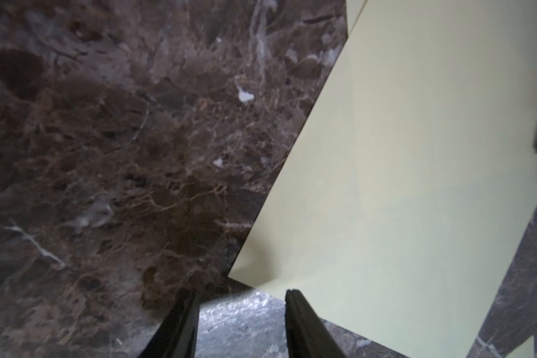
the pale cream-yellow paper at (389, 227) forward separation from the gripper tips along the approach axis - 1.4 in
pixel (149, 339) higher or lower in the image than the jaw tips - Lower
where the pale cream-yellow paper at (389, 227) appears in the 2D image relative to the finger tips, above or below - Above
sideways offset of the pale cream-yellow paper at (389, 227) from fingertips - Right: 3.5 in
